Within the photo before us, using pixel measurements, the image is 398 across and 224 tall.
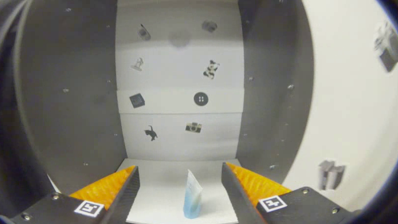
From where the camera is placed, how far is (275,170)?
0.257 metres

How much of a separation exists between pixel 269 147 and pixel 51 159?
0.379 meters

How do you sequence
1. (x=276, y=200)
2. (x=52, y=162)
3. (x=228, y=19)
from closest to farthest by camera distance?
(x=276, y=200)
(x=52, y=162)
(x=228, y=19)

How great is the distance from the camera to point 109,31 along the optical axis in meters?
0.329

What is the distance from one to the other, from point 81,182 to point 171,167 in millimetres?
259

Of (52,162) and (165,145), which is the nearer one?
(52,162)

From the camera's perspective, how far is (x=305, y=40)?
16.0 cm

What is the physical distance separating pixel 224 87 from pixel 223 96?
0.030m

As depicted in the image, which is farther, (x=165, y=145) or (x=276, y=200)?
(x=165, y=145)

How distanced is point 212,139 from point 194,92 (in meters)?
0.167

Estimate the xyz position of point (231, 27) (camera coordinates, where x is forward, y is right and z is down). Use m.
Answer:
(0.393, 0.098, -0.272)

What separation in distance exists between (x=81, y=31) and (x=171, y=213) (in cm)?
45.5

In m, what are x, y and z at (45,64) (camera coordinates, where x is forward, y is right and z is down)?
(0.142, -0.219, -0.077)

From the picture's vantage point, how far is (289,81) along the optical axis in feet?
0.726

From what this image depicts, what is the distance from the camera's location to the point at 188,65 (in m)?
0.417

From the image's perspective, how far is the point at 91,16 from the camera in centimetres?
22.9

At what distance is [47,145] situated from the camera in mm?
151

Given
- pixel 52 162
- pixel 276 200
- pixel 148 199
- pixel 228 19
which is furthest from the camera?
pixel 228 19

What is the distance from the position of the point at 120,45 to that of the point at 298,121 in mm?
466

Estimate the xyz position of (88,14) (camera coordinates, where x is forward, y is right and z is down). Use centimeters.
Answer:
(21.6, -22.6, -23.6)

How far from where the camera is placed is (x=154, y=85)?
42.3 centimetres

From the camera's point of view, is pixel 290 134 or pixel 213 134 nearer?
pixel 290 134

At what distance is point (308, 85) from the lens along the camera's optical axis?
0.573 feet
